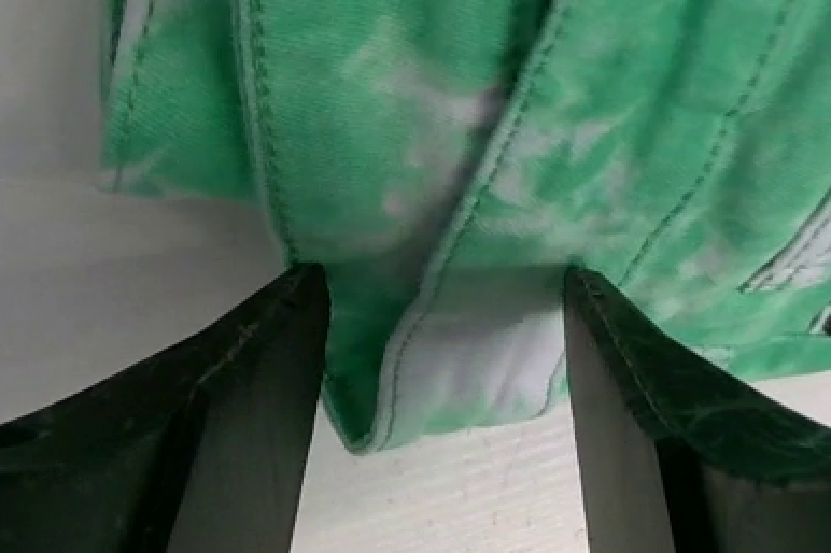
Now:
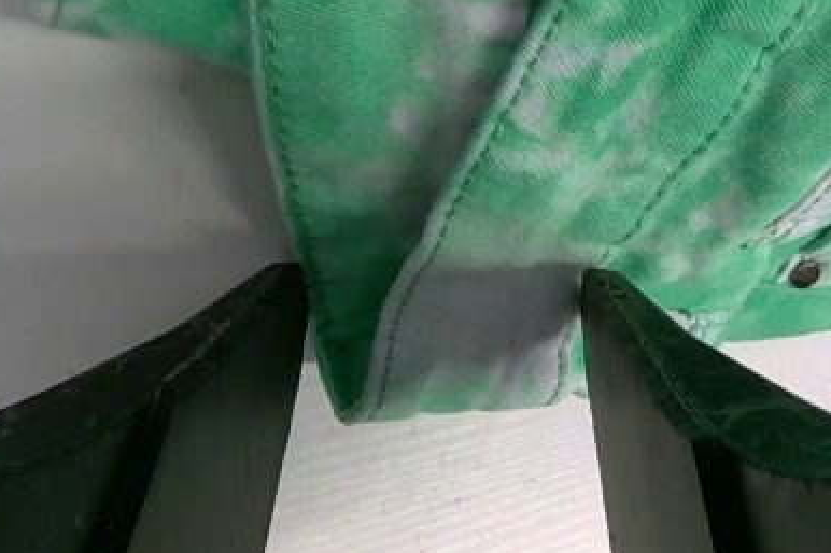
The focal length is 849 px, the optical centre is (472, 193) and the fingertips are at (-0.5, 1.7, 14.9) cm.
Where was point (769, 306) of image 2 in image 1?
[805, 355]
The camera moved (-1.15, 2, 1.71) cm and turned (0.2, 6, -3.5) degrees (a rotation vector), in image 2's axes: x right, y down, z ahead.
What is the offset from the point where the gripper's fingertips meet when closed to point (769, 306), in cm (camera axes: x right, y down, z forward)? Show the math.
Same point in image 1: (805, 355)
Lens distortion: small
With the camera's turn undone = (805, 355) rotated by (-0.2, -6, 3.5) degrees = (696, 369)
Disparity in x = 696 − 769 = -73 px
Pixels from centre = 696 − 472 = 224 px
Depth = (focal length × move right − pixels from centre × move ahead) ÷ disparity = (849 × (-1.15) − 224 × 1.71) ÷ (-73) = (-976.35 − 383.04) ÷ (-73) = -1359.39 ÷ (-73) = 18.6 cm
Right of the camera = (x − centre x) × depth ÷ focal length = (769 − 472) × 18.6 ÷ 849 = 6.5 cm
Down from the camera = (y − centre y) × depth ÷ focal length = (306 − 193) × 18.6 ÷ 849 = 2.5 cm
Offset = (right, down, depth) − fingertips = (6.5, 2.5, 18.6) − (-0.5, 1.7, 14.9) = (7.0, 0.8, 3.7) cm
Is that point where the fingertips would close? no
